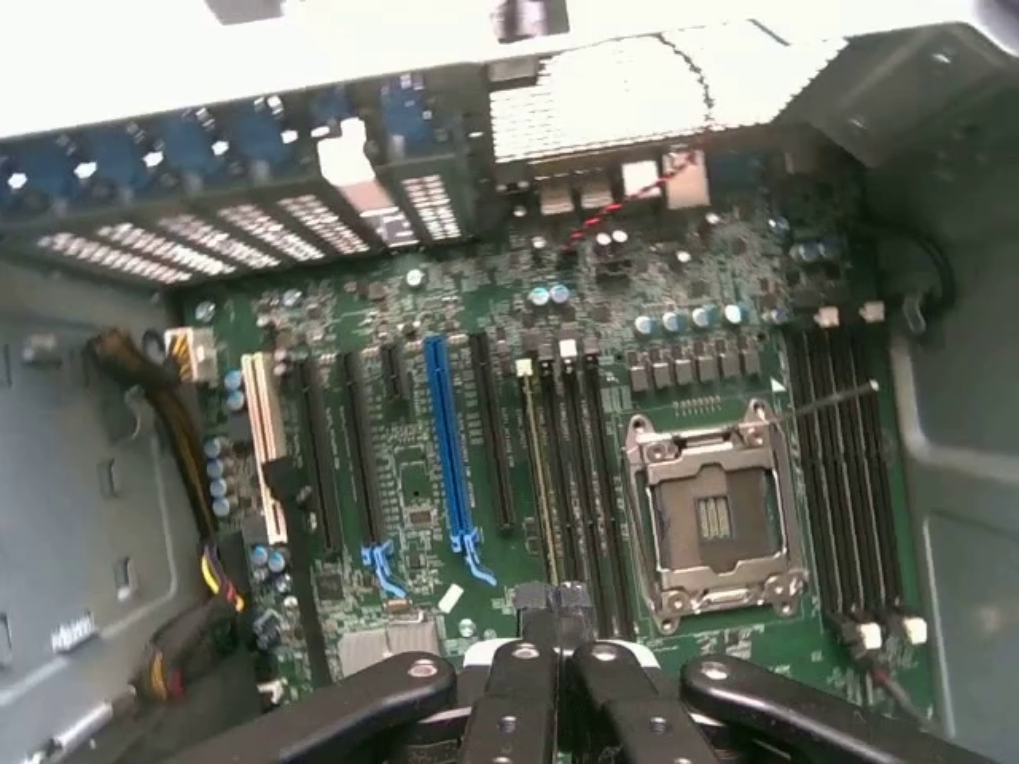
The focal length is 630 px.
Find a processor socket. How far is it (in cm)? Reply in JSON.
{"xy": [712, 508], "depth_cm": 29.1}
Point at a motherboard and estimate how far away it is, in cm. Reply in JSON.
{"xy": [639, 409], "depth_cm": 29.3}
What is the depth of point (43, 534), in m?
0.20
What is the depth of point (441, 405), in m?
0.29
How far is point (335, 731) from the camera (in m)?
0.08
